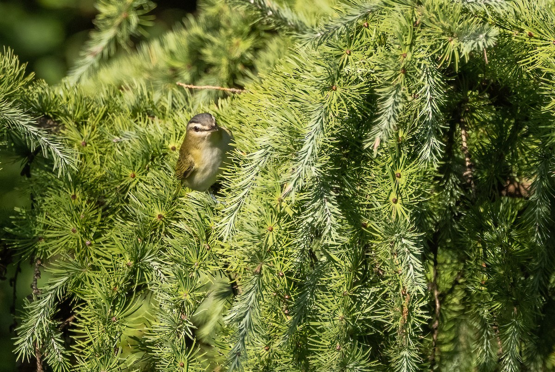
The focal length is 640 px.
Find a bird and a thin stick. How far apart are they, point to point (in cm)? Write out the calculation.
Bird: pixel (203, 153), depth ≈ 86.4 cm
Thin stick: pixel (211, 87), depth ≈ 78.6 cm
Offset across the image ≈ 8.0 cm
Depth offset = 86.4 − 78.6 = 7.8 cm
Distance = √(offset across the image² + depth offset²) = √(8.0² + 7.8²) = 11.2 cm
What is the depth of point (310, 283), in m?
0.580
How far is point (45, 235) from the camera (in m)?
0.681
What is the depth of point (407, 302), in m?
0.548
